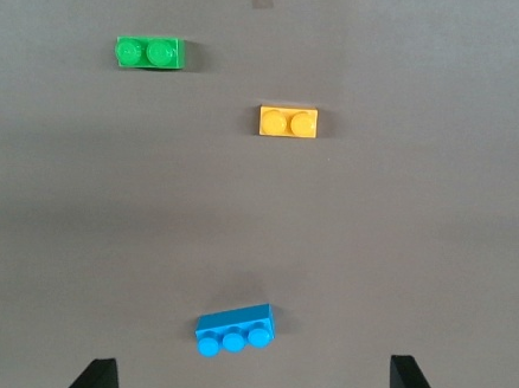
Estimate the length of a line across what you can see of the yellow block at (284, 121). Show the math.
True span ≈ 6.1 cm
Opposite edges: (259, 120), (315, 123)
Span in pixels = √((315 - 259)² + (123 - 120)²) = 56 px
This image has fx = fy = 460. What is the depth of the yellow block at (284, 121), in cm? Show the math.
Distance = focal length × true span / span in pixels = 460 × 6.1 / 56 = 50.1 cm
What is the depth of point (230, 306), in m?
0.597
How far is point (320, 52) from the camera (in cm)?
52.0
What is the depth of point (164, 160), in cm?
54.5
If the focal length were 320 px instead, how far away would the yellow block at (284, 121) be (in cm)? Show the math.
Distance = focal length × true span / span in pixels = 320 × 6.1 / 56 = 34.9 cm
